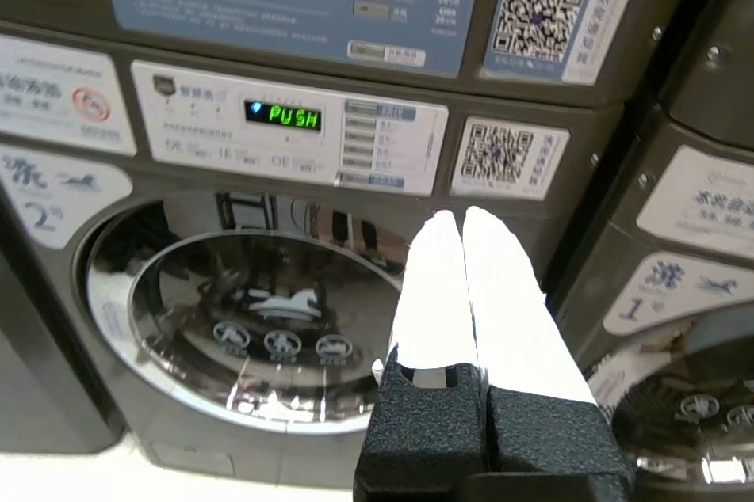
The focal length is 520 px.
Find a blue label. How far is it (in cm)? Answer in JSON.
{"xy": [369, 13], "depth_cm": 40.3}
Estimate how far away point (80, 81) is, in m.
0.458
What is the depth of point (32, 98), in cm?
47.4
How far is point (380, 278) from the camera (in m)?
0.648
